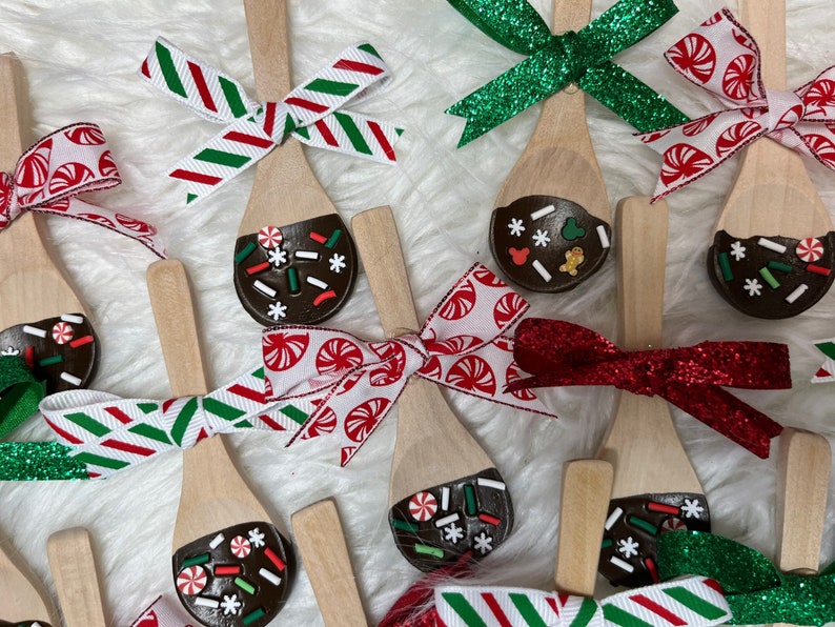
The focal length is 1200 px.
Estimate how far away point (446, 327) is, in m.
0.28
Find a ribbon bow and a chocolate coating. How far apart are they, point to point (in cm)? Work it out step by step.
Ribbon bow: pixel (662, 375), depth ≈ 27.0 cm
Chocolate coating: pixel (457, 521), depth ≈ 28.2 cm
Gap in the image plane ≈ 5.8 cm
Depth gap = 28.2 − 27.0 = 1.2 cm
Total distance = √(gap in the image plane² + depth gap²) = √(5.8² + 1.2²) = 5.9 cm
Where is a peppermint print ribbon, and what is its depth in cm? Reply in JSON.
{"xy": [390, 362], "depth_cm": 27.7}
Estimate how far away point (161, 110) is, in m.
0.30
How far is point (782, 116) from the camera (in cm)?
27.9
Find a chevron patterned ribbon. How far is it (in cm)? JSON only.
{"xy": [271, 118], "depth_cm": 28.9}
